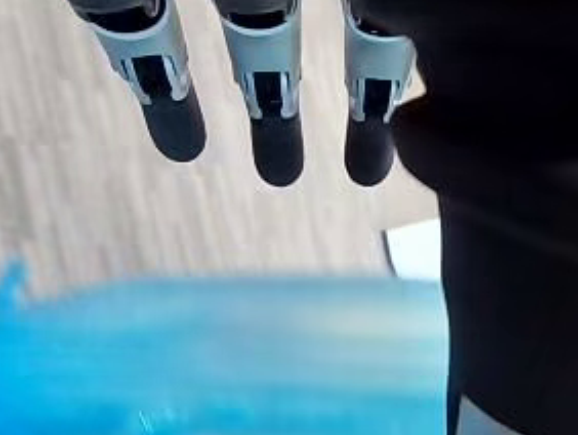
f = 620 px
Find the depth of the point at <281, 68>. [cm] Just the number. 16.9
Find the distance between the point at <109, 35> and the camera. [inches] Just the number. 5.5
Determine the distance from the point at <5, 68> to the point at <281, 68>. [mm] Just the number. 806
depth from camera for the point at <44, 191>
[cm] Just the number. 89.8
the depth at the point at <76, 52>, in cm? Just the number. 99.2
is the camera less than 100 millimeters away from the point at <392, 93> no
